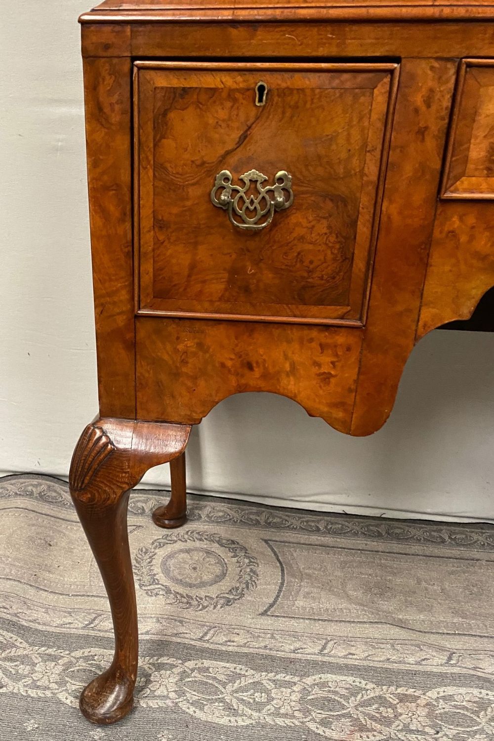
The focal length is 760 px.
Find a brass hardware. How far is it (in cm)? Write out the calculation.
Position in the image: (251, 203)
Endpoints: (211, 199), (293, 196)
Apparent size = sqrt((293 - 211)^2 + (199 - 196)^2) = 82 px
Physical size: about 9.0 cm
Depth = focal length * physical size / apparent size = 760 * 9.0 / 82 = 83.4 cm
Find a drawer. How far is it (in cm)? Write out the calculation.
Position in the image: (259, 188)
Endpoints: (196, 315), (319, 63)
Apparent size = sqrt((319 - 196)^2 + (315 - 63)^2) = 280 px
Physical size: about 30.4 cm
Depth = focal length * physical size / apparent size = 760 * 30.4 / 280 = 82.5 cm
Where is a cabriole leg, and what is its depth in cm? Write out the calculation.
Position in the image: (109, 537)
Endpoints: (106, 721), (122, 419)
Apparent size = sqrt((122 - 106)^2 + (721 - 419)^2) = 302 px
Physical size: about 38.0 cm
Depth = focal length * physical size / apparent size = 760 * 38.0 / 302 = 95.6 cm
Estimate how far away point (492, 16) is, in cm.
75.9
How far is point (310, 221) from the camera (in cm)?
84.1
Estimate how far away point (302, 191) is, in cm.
83.1
